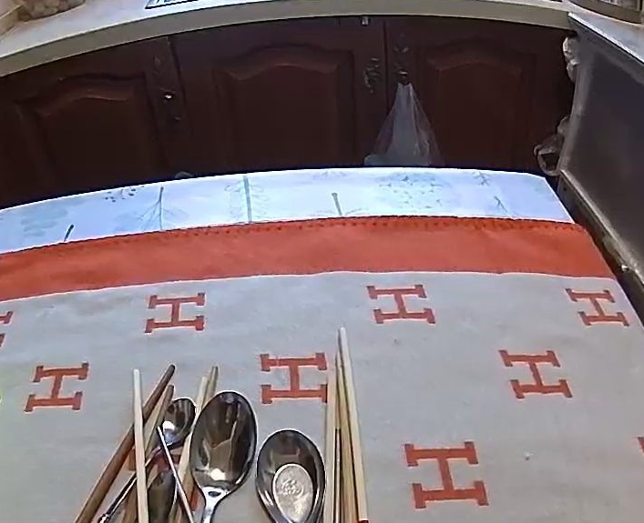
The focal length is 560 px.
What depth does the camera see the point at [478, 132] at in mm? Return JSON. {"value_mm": 1085}
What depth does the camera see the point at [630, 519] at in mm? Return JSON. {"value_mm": 291}
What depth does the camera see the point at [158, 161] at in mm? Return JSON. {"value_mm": 1044}
